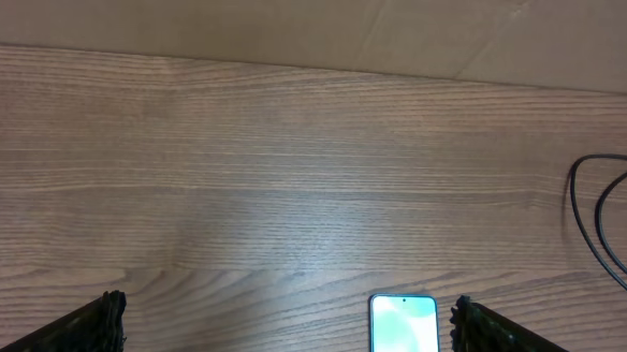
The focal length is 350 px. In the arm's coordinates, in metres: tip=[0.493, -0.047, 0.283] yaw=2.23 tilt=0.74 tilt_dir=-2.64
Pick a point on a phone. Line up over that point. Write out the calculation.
Phone: at (404, 323)
Going straight down, the gripper lands at: (249, 297)
Offset right in the picture ≈ 0.166 m
Offset up in the picture ≈ -0.025 m
Picture right, in the arm's axes = (cos(yaw), sin(yaw)) = (cos(2.23), sin(2.23)) = (-0.612, 0.790)
Picture up, in the arm's axes = (-sin(yaw), cos(yaw)) = (-0.790, -0.612)
Move = offset right × picture right + offset up × picture up = 0.166 × (-0.612, 0.790) + (-0.025) × (-0.790, -0.612) = (-0.082, 0.146) m
Target = tip + move = (0.493, -0.047) + (-0.082, 0.146) = (0.411, 0.099) m
Distance to move = √((-0.082)² + 0.146²) = 0.167 m
Already lined up (within 0.02 m)? 0.167 ≥ 0.02, so no
